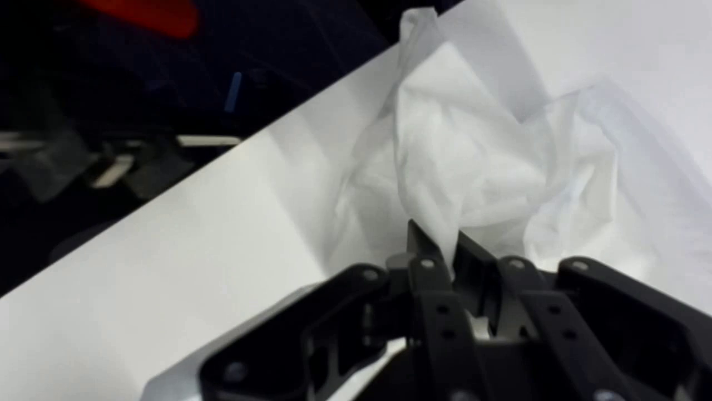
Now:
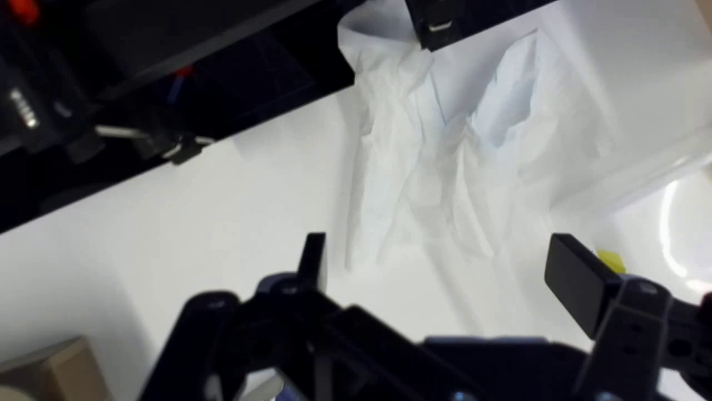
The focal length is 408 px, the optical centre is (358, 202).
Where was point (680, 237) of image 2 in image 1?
out of view
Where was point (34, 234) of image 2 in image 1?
[29, 308]
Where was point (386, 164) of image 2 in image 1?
[586, 140]
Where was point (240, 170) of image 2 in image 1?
[303, 182]
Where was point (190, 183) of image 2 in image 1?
[226, 214]
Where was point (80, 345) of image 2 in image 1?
out of view
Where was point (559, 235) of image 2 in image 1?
on the gripper
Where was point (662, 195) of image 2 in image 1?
out of view
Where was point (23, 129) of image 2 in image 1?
moved
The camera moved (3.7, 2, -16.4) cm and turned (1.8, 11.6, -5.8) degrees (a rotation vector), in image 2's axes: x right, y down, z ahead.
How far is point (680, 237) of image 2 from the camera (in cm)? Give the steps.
Same point in image 1: out of view, so can't triangulate
Estimated depth ≈ 35.9 cm
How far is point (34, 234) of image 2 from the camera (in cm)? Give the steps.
Same point in image 1: (29, 308)
Lens distortion: small
Corrected for the turn = (29, 308) rotated by (-1.8, -11.6, 5.8) degrees = (-154, 301)
Shift in x = -154 − 34 = -188 px
Pixels from centre = -154 − 358 = -512 px
Depth = (focal length × move right − pixels from centre × move ahead) / shift = (408 × 3.7 − (-512) × (-16.4)) / (-188) = (1509.6 − 8396.8) / (-188) = -6887.2 / (-188) = 36.6 cm
